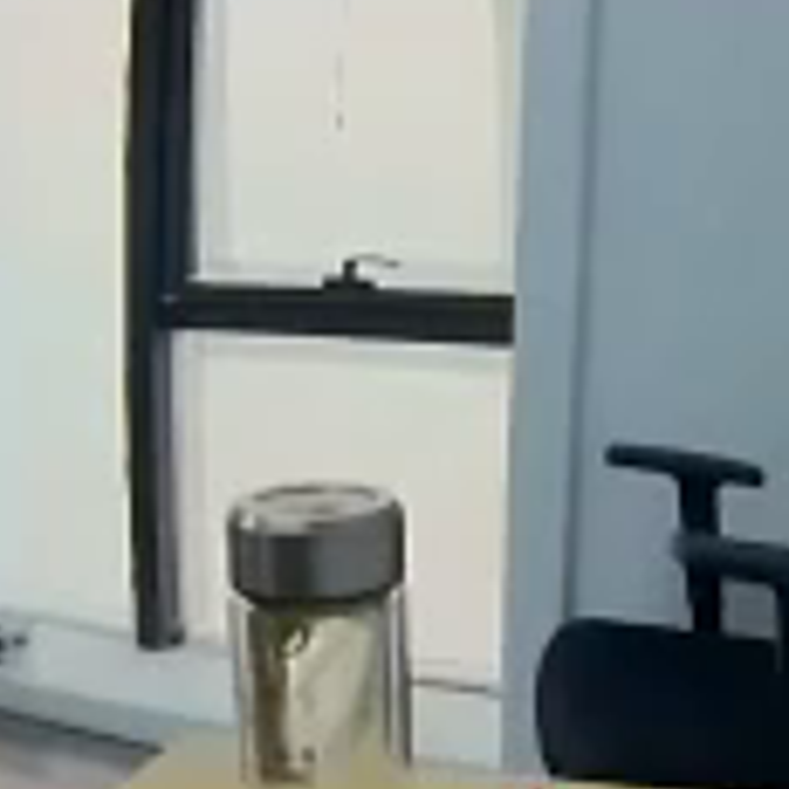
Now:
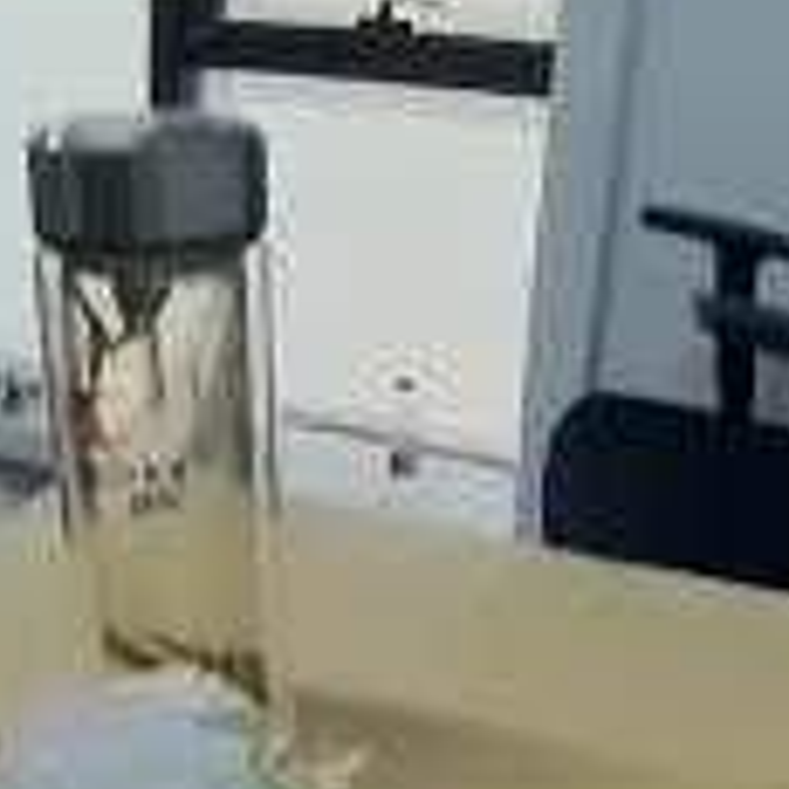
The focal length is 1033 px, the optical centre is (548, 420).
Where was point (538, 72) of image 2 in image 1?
[498, 322]
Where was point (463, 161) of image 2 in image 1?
[430, 407]
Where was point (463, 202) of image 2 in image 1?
[433, 445]
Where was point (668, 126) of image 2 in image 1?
[619, 365]
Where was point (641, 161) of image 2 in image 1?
[599, 401]
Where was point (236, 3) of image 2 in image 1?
[207, 266]
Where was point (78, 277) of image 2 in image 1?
[279, 620]
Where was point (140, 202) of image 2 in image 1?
[330, 566]
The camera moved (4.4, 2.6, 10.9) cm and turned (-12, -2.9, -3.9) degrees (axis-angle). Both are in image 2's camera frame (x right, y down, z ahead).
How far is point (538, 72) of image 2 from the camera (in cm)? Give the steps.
Same point in image 1: (498, 322)
Lens distortion: too large to triangulate
Depth by eye: about 187.9 cm
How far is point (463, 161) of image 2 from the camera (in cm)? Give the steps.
Same point in image 1: (430, 407)
Lens distortion: small
With the camera's turn undone = (430, 407) rotated by (12, 2.9, 3.9) degrees = (489, 181)
Shift in x = 489 - 463 = 26 px
Pixels from centre = 489 - 548 = -59 px
Depth = (focal length * move right - pixels from centre * move ahead) / shift = (1033 * 4.4 - (-59) * 10.9) / 26 = (4545.2 - (-643.1)) / 26 = 5188.3 / 26 = 199.6 cm
